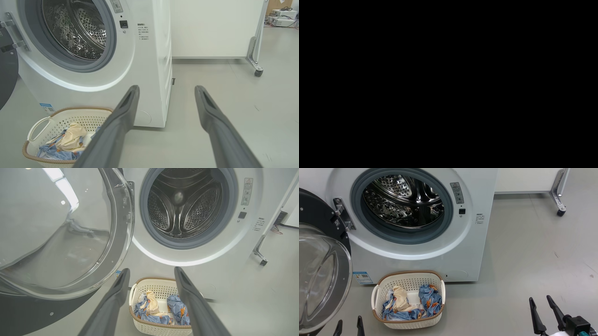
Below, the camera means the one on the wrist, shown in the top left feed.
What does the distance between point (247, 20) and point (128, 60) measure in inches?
34.44

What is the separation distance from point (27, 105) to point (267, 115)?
134.7cm

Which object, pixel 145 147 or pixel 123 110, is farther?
pixel 145 147

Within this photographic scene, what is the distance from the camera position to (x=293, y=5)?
7.433 ft

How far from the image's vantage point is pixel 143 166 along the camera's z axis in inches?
19.85

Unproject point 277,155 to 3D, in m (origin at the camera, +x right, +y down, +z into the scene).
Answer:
(0.467, 0.263, 0.454)

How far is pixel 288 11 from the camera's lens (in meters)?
2.07

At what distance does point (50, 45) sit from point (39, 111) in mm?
499

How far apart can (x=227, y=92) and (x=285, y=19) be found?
2.21 m

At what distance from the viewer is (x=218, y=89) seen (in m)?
0.81

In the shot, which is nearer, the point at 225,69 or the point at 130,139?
the point at 130,139

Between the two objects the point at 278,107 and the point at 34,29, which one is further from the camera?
the point at 278,107

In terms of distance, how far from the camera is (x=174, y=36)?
1004 millimetres

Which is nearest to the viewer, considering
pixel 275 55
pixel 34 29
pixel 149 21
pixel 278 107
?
pixel 149 21

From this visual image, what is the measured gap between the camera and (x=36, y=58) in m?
0.55

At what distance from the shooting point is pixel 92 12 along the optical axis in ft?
2.33

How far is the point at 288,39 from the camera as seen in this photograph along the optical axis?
1.38 metres

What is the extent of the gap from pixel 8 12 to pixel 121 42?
38.3cm

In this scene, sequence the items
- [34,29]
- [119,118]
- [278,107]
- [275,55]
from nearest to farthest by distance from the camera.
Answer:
[119,118]
[34,29]
[278,107]
[275,55]

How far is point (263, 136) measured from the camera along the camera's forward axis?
0.53m

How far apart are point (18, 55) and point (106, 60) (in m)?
0.35

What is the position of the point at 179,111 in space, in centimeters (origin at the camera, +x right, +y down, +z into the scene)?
(15.2, 13.9, 71.2)

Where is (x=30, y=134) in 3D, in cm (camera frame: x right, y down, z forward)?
(-40.9, 17.3, 49.8)
